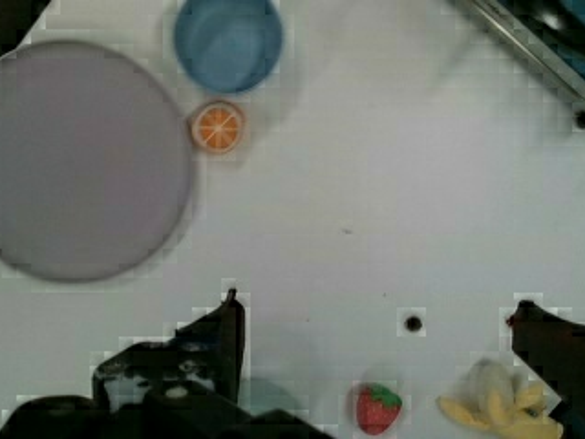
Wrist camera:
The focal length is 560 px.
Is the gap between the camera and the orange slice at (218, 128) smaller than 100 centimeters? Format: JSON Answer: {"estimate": true}
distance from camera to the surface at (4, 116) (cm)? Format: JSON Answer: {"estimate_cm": 49.9}
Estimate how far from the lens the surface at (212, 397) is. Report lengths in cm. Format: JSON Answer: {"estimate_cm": 10.0}
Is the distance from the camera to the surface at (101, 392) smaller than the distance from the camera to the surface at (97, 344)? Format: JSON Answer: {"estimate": true}
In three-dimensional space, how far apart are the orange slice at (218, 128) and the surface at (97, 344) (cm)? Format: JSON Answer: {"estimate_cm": 24.5}
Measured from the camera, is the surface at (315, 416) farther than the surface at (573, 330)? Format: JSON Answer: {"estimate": true}
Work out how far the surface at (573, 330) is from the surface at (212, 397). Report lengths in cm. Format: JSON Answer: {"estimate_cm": 9.5}
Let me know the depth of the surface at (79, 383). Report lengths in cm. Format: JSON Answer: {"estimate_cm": 55.2}
